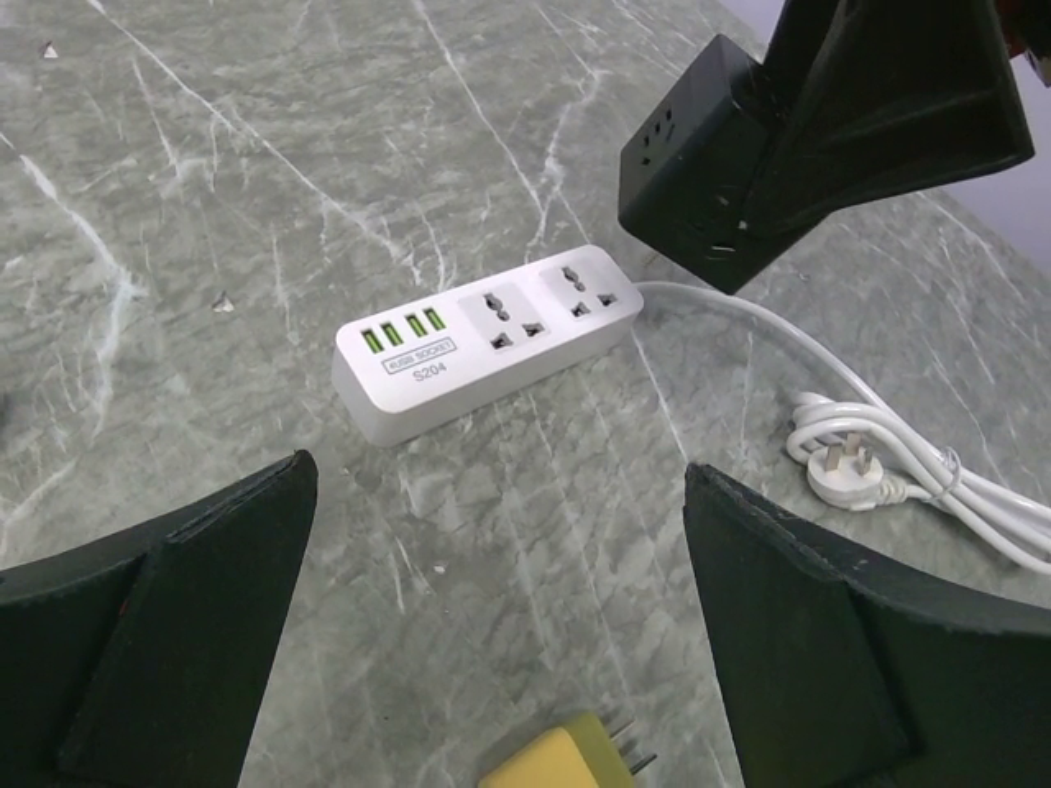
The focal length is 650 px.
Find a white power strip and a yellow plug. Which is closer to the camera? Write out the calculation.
White power strip: at (421, 361), depth ≈ 27.7 cm
Yellow plug: at (570, 755), depth ≈ 21.5 cm
Comparison: 21.5 < 27.7
Answer: yellow plug
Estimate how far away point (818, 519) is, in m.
0.335
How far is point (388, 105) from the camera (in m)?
0.412
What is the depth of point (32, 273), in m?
0.280
